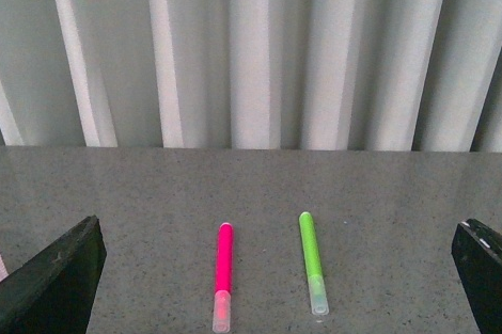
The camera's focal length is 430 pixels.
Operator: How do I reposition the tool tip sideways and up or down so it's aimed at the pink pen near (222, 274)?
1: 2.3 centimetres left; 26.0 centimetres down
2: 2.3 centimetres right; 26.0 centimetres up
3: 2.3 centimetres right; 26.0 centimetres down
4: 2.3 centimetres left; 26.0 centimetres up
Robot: 1
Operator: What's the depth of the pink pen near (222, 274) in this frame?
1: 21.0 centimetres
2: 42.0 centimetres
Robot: 2
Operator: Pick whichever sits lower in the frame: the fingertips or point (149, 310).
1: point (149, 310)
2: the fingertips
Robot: 1
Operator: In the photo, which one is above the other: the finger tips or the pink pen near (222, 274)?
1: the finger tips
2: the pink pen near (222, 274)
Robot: 1
